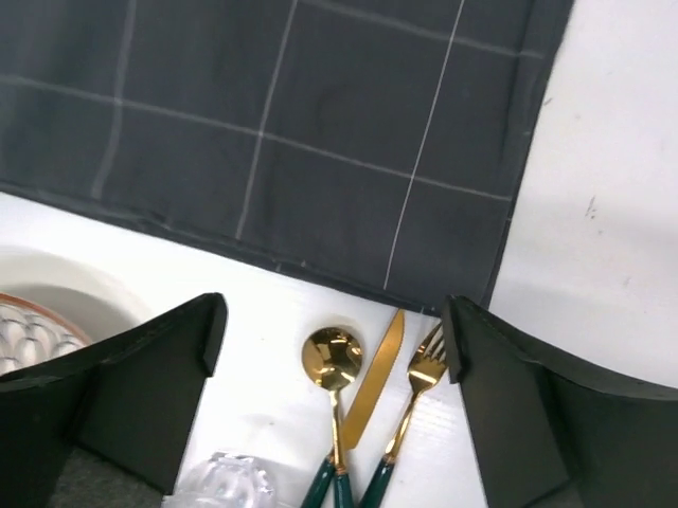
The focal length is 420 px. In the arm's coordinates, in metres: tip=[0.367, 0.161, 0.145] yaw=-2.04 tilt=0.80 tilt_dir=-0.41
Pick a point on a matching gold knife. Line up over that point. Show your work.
Matching gold knife: pixel (368, 394)
Where the gripper would land: (352, 268)
Error right in the image: about 0.010 m
Error up in the image: about -0.088 m
Image right, in the arm's axes = (cos(yaw), sin(yaw)) = (cos(-2.04), sin(-2.04)) = (-0.452, -0.892)
Image up, in the arm's axes = (-sin(yaw), cos(yaw)) = (0.892, -0.452)
Move = error right * image right + error up * image up = 0.010 * (-0.452, -0.892) + (-0.088) * (0.892, -0.452) = (-0.083, 0.031) m
Target = tip + move = (0.367, 0.161) + (-0.083, 0.031) = (0.284, 0.192) m
Length of the move = sqrt((-0.083)^2 + 0.031^2) = 0.089 m
Lined up already (within 0.02 m)? 0.089 >= 0.02, so no
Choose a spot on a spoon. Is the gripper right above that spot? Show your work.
Spoon: pixel (331, 354)
Where the gripper would land: (352, 268)
Error right in the image: about -0.014 m
Error up in the image: about -0.059 m
Image right, in the arm's axes = (cos(yaw), sin(yaw)) = (cos(-2.04), sin(-2.04)) = (-0.452, -0.892)
Image up, in the arm's axes = (-sin(yaw), cos(yaw)) = (0.892, -0.452)
Move = error right * image right + error up * image up = -0.014 * (-0.452, -0.892) + (-0.059) * (0.892, -0.452) = (-0.046, 0.039) m
Target = tip + move = (0.367, 0.161) + (-0.046, 0.039) = (0.321, 0.200) m
Length of the move = sqrt((-0.046)^2 + 0.039^2) = 0.060 m
Lined up (within 0.02 m)? 0.060 >= 0.02, so no
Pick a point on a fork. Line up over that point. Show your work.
Fork: pixel (427, 367)
Where the gripper would land: (352, 268)
Error right in the image: about 0.050 m
Error up in the image: about -0.068 m
Image right, in the arm's axes = (cos(yaw), sin(yaw)) = (cos(-2.04), sin(-2.04)) = (-0.452, -0.892)
Image up, in the arm's axes = (-sin(yaw), cos(yaw)) = (0.892, -0.452)
Move = error right * image right + error up * image up = 0.050 * (-0.452, -0.892) + (-0.068) * (0.892, -0.452) = (-0.083, -0.014) m
Target = tip + move = (0.367, 0.161) + (-0.083, -0.014) = (0.284, 0.147) m
Length of the move = sqrt((-0.083)^2 + (-0.014)^2) = 0.084 m
Lined up already (within 0.02 m)? 0.084 >= 0.02, so no
